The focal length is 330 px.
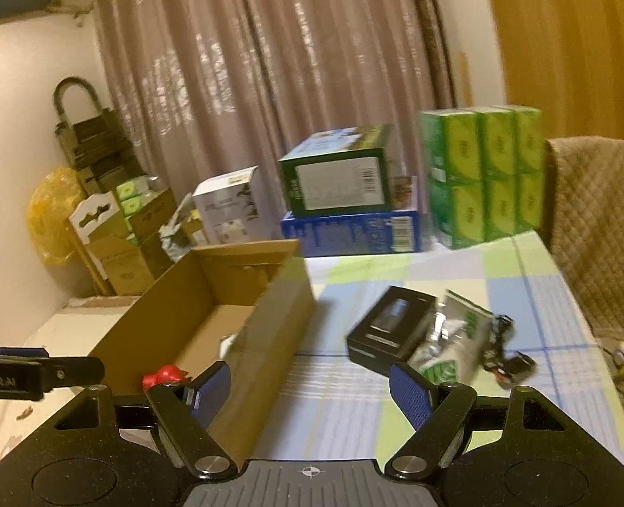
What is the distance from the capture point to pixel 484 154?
21.34 inches

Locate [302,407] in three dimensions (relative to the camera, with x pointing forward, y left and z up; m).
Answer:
(0.387, 0.012, -0.191)

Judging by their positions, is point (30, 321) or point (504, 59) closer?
point (504, 59)

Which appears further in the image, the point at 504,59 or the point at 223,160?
the point at 223,160

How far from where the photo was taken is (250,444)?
33.3 centimetres

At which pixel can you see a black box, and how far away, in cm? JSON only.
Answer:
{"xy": [389, 327], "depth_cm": 41.9}

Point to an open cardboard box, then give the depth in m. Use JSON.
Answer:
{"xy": [267, 336], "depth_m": 0.391}

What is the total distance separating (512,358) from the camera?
0.348 meters

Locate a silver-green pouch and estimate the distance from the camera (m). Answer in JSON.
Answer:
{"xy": [450, 350], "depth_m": 0.360}

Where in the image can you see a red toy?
(163,377)

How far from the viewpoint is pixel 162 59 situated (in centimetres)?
151.6

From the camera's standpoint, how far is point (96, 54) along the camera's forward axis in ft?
5.194

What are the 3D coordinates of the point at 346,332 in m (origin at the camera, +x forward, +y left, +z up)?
(0.494, -0.052, -0.118)

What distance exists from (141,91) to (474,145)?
189.7cm

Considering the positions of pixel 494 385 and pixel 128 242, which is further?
pixel 128 242

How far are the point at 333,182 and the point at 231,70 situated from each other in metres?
1.283

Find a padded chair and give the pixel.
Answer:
(602,229)

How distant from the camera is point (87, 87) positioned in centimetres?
158.7

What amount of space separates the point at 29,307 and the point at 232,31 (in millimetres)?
1727

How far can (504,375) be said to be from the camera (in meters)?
0.328

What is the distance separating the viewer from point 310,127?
1604 millimetres

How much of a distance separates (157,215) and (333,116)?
0.936 m
